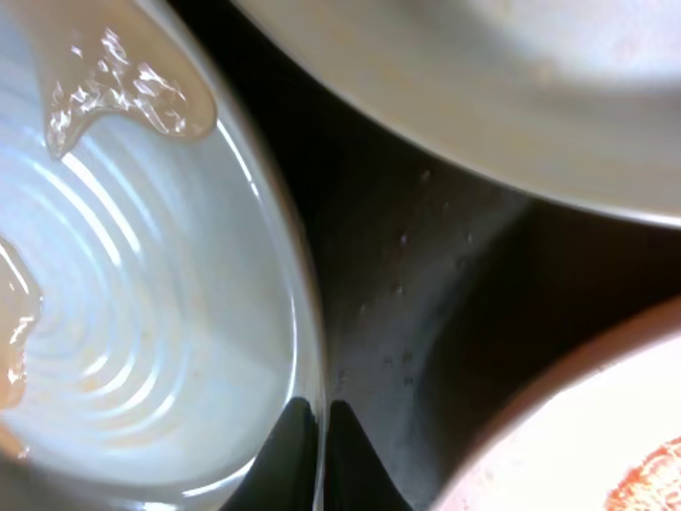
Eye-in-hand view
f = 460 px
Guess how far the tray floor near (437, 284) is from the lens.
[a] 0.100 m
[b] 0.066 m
a
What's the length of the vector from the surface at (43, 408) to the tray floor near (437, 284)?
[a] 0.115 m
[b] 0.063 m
a
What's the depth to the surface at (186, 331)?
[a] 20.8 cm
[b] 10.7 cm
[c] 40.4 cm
b
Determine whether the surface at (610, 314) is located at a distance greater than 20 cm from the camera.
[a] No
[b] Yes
a
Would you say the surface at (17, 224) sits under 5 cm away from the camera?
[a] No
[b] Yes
a
